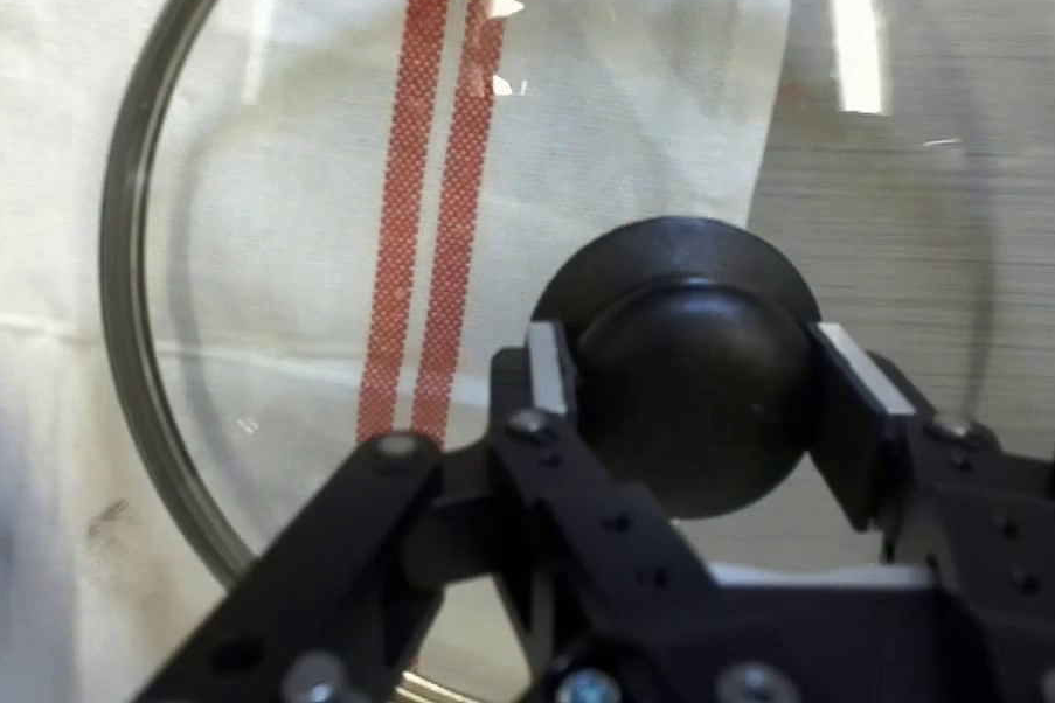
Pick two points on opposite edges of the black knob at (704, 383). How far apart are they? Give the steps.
True size ≈ 5.6 cm
Edges: (640, 221), (752, 502)
Apparent size = √((752 - 640)² + (502 - 221)²) = 302 px
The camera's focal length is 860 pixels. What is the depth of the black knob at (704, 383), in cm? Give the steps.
Distance = focal length · true size / apparent size = 860 · 5.6 / 302 = 15.9 cm
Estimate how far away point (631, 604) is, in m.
0.084
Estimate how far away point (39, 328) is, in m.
0.227
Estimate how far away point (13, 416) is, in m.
0.233
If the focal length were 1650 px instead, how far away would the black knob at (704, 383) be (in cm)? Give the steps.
Distance = focal length · true size / apparent size = 1650 · 5.6 / 302 = 30.6 cm
